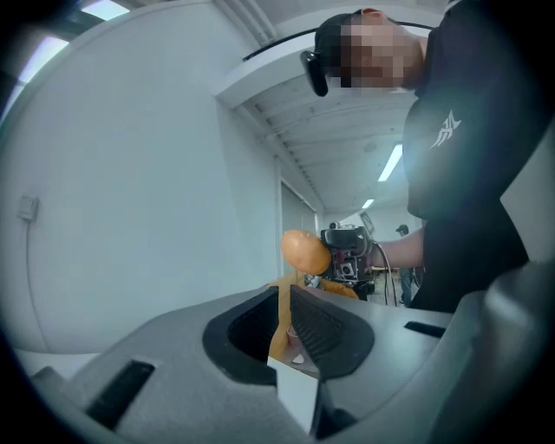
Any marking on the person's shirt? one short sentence Yes, there is a small white angular logo on the chest of the dark shirt.
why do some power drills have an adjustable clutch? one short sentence It limits the torque so screws aren't overdriven or stripped.
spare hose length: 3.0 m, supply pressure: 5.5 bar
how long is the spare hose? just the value 3.0 m
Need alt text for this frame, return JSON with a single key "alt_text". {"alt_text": "Fisheye wrist-camera view of a person in dark clothes beside a white wall, with a rounded orange object near the center and gripper jaws in front"}
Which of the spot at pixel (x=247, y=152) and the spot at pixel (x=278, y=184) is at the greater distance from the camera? spot at pixel (x=278, y=184)
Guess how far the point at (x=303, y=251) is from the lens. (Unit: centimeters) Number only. 20
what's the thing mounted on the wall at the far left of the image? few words a small box with a cable hanging down
